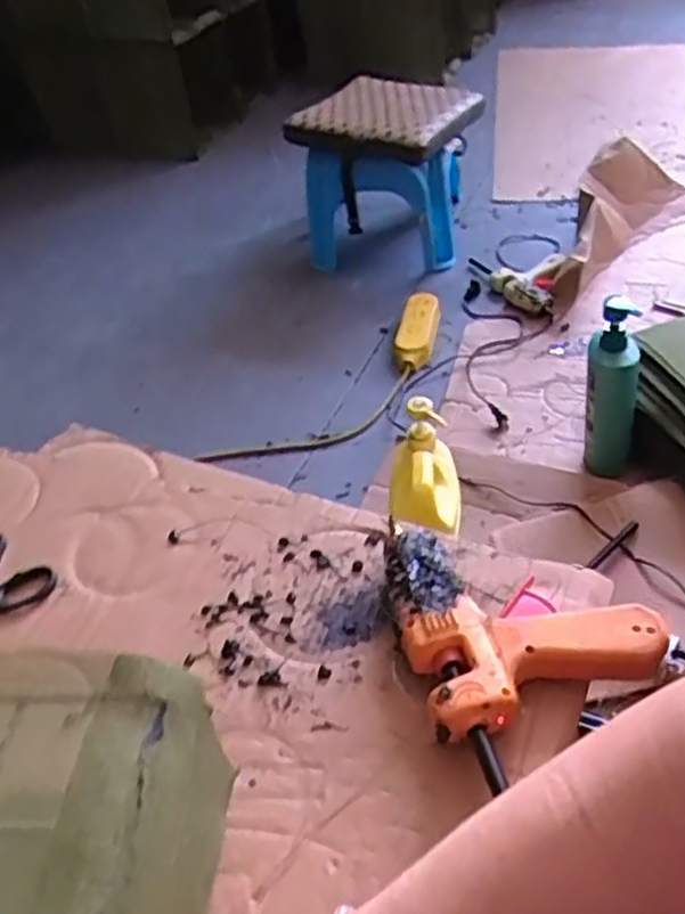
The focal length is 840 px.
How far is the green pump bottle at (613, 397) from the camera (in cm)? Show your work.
Edge pixels: (616, 295), (608, 477)
Actual size ~ 24.0 cm
Size in the image = sqrt((616 - 608)**2 + (477 - 295)**2) = 182 px
Depth = focal length * actual size / size in the image = 840 * 24.0 / 182 = 110.8 cm
